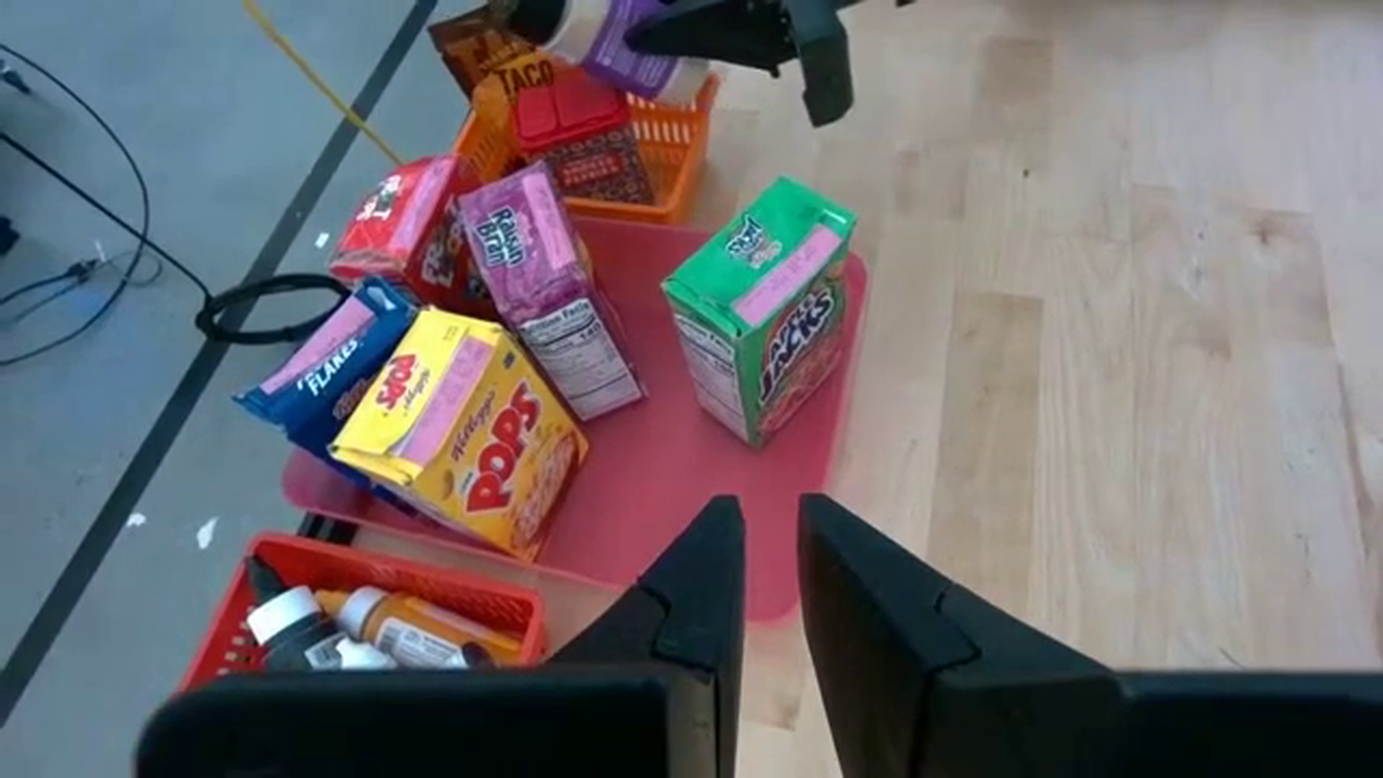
measured distance the red tray at x=675, y=472 to the yellow box at x=465, y=422: 5.2 inches
measured distance the green box at x=757, y=303 to the brown packet at x=485, y=44: 9.6 inches
measured distance the blue-white box at x=327, y=355 to the pink box at x=552, y=282: 3.8 inches
the pink box at x=552, y=282 width (real): 1.6 inches
physical length of the pink box at x=552, y=282: 5.1 inches
